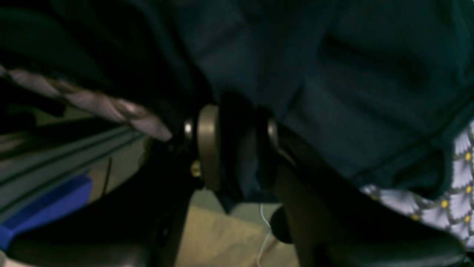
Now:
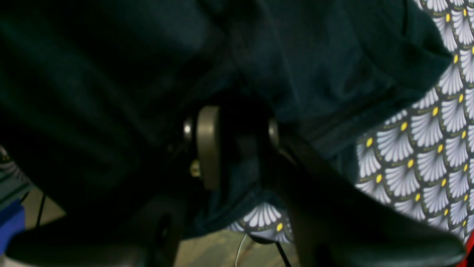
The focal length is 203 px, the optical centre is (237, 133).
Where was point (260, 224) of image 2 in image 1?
hidden
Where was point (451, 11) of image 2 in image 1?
out of view
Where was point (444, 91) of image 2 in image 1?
out of view
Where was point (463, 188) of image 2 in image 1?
out of view
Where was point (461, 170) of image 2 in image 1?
out of view
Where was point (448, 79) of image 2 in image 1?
out of view
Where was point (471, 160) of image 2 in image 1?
out of view
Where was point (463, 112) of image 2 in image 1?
out of view
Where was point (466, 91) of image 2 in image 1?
out of view
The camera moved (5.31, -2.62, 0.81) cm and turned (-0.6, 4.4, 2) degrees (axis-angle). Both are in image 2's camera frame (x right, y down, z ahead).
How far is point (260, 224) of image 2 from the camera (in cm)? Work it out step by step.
Same point in image 1: hidden, so can't triangulate
Depth by eye ≈ 14.0 cm
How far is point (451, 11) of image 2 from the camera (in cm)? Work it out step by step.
Same point in image 1: out of view, so can't triangulate
Depth by eye ≈ 12.6 cm
